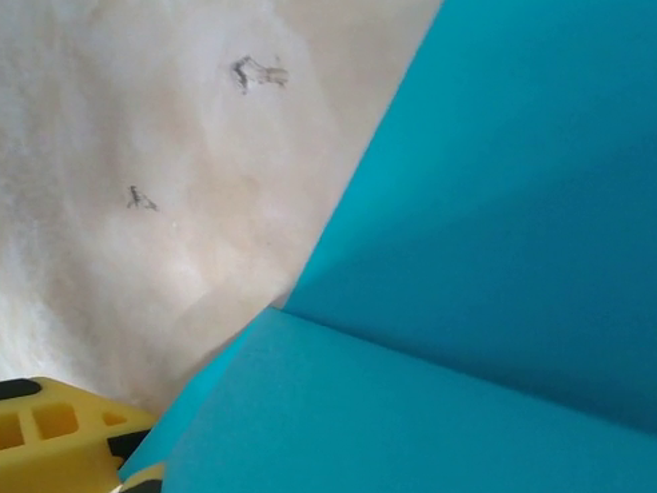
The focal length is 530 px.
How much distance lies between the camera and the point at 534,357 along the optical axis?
7.0cm

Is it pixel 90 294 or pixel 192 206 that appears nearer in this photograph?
pixel 192 206

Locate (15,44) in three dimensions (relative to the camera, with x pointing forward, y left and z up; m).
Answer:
(0.156, 0.095, 0.061)

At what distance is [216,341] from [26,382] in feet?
0.210

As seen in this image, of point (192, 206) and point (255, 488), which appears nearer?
point (255, 488)

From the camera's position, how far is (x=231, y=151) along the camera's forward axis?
0.101m

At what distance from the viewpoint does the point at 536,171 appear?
0.206 ft

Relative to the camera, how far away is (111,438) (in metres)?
0.141

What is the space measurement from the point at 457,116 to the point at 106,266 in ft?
0.394

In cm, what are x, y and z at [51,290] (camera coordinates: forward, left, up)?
(18.8, 9.9, -1.6)

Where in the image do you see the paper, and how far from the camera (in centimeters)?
(533, 299), 6.8 centimeters

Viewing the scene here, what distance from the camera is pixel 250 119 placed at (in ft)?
0.313

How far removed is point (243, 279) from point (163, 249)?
0.030 m

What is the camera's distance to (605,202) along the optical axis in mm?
59

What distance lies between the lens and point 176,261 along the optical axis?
12.6cm

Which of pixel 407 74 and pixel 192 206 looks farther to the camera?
pixel 192 206

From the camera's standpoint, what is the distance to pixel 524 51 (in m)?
0.060

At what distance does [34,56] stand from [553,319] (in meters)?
0.155
